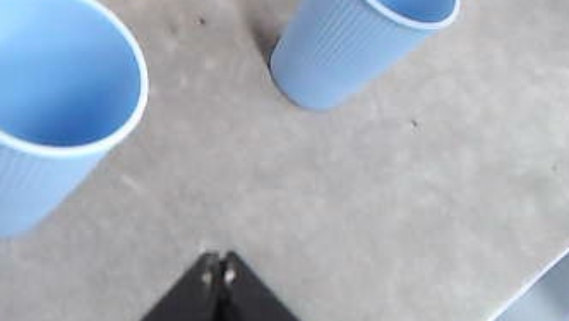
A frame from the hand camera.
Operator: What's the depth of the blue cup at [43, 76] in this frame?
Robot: approx. 35.9 centimetres
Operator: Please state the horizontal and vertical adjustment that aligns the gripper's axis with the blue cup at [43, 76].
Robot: 8.1 centimetres to the left, 3.5 centimetres down
